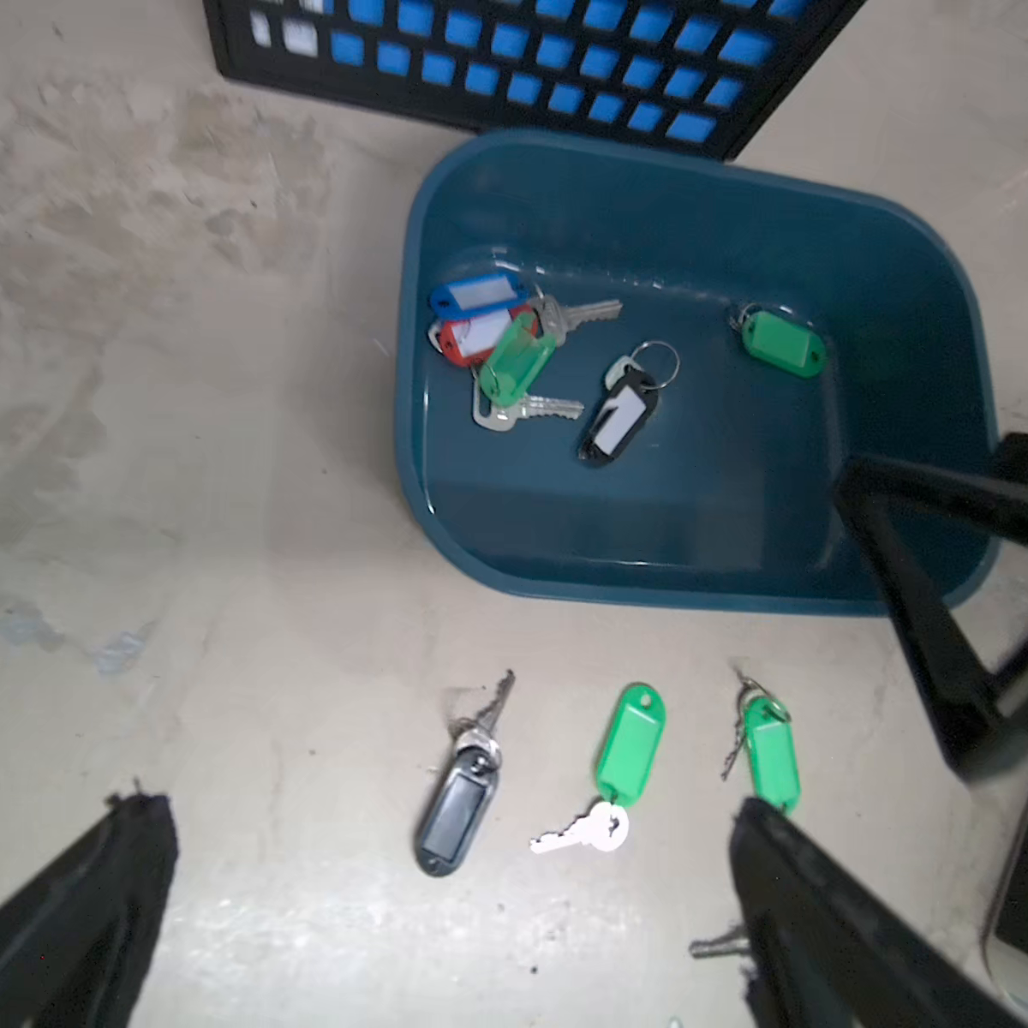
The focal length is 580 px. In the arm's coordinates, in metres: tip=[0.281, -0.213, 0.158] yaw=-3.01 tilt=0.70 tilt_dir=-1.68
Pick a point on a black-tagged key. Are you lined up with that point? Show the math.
Black-tagged key: at (627, 409)
Where the gripper would land if it went straight down: (382, 709)
Gap right in the image ≈ 0.108 m
Gap up in the image ≈ 0.122 m
Image right, in the arm's axes = (cos(yaw), sin(yaw)) = (cos(-3.01), sin(-3.01)) = (-0.991, -0.131)
Image up, in the arm's axes = (-sin(yaw), cos(yaw)) = (0.131, -0.991)
Move = gap right · image right + gap up · image up = 0.108 · (-0.991, -0.131) + 0.122 · (0.131, -0.991) = (-0.091, -0.135) m
New position = tip + move = (0.281, -0.213) + (-0.091, -0.135) = (0.190, -0.348) m
Length of the move = √((-0.091)² + (-0.135)²) = 0.163 m
Lined up (within 0.02 m)? 0.163 ≥ 0.02, so no
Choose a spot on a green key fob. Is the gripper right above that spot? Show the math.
Green key fob: at (639, 719)
Where the gripper would land if it went straight down: (382, 709)
Gap right in the image ≈ 0.110 m
Gap up in the image ≈ -0.007 m
Image right, in the arm's axes = (cos(yaw), sin(yaw)) = (cos(-3.01), sin(-3.01)) = (-0.991, -0.131)
Image up, in the arm's axes = (-sin(yaw), cos(yaw)) = (0.131, -0.991)
Move = gap right · image right + gap up · image up = 0.110 · (-0.991, -0.131) + (-0.007) · (0.131, -0.991) = (-0.110, -0.007) m
New position = tip + move = (0.281, -0.213) + (-0.110, -0.007) = (0.171, -0.220) m
Length of the move = √((-0.110)² + (-0.007)²) = 0.110 m
Lined up (within 0.02 m)? 0.110 ≥ 0.02, so no
